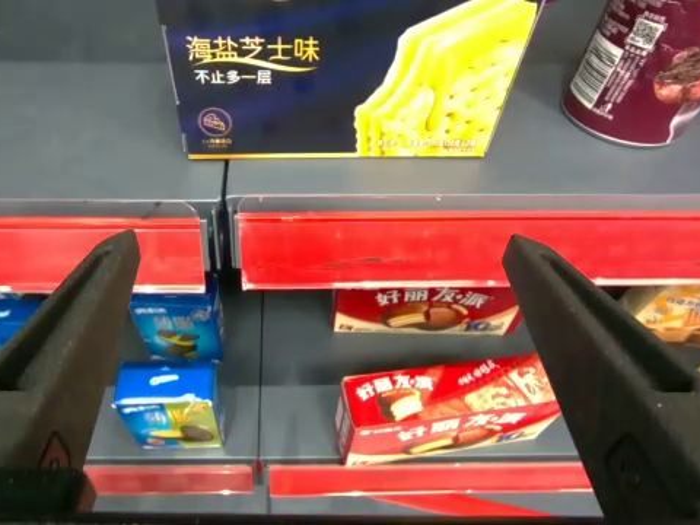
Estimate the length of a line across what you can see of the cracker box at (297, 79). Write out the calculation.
Real size: about 15.8 cm
Edge pixels: (172, 79), (512, 79)
Size in the image = 512 - 172 = 340 px
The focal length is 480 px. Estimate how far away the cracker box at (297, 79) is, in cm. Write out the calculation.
Distance = focal length * real size / size in the image = 480 * 15.8 / 340 = 22.3 cm
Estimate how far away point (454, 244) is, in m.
0.25
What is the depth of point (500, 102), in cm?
23.0
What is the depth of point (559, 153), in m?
0.26
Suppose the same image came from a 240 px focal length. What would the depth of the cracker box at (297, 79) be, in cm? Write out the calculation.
Distance = focal length * real size / size in the image = 240 * 15.8 / 340 = 11.2 cm
